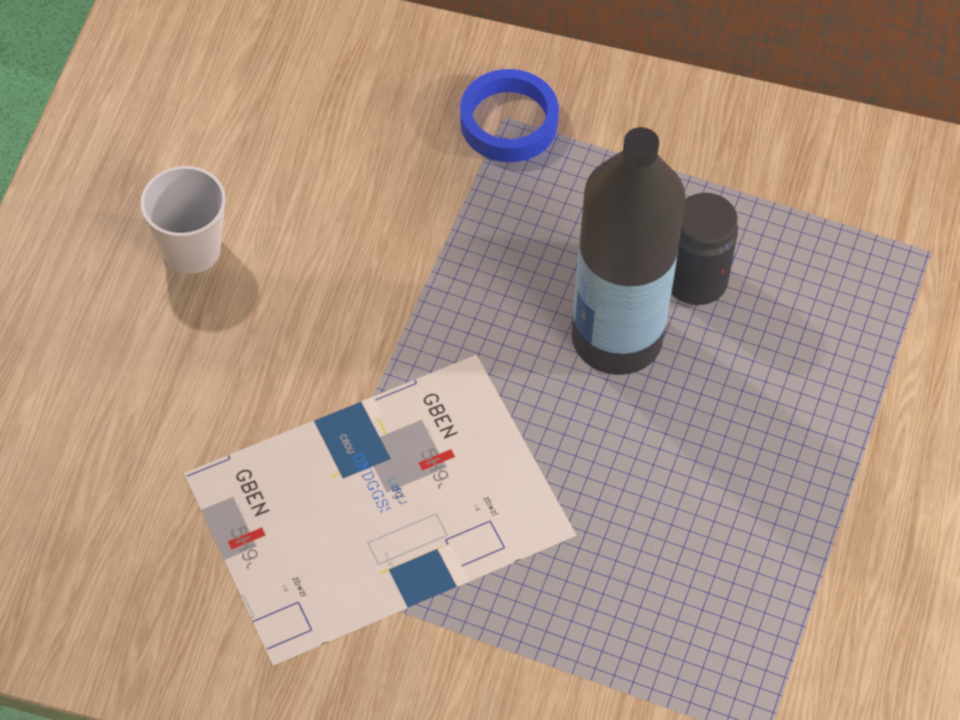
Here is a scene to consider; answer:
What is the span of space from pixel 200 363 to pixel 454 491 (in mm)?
275

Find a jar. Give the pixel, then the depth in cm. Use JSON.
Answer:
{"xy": [705, 249], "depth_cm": 209.0}

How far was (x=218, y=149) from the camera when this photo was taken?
89.08 inches

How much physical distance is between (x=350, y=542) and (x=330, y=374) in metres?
0.177

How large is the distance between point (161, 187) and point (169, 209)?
3.3 cm

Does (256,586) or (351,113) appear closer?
(256,586)

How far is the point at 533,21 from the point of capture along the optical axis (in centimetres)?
266.0

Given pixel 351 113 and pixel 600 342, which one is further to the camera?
pixel 351 113

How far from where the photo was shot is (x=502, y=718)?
1959 millimetres

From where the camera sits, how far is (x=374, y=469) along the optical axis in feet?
6.825

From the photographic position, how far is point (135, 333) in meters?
2.152

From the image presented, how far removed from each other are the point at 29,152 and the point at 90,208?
0.094 metres

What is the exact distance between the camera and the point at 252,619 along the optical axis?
2003 mm

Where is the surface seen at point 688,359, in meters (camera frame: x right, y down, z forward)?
(0.197, 0.000, 2.145)

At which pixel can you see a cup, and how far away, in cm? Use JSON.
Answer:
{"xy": [185, 216], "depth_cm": 219.9}

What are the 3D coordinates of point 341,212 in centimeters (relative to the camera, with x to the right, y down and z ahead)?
(-13.6, -14.5, 222.6)

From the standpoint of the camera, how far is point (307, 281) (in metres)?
2.184

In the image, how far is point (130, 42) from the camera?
233.0 centimetres

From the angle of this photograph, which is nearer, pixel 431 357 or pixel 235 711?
pixel 235 711
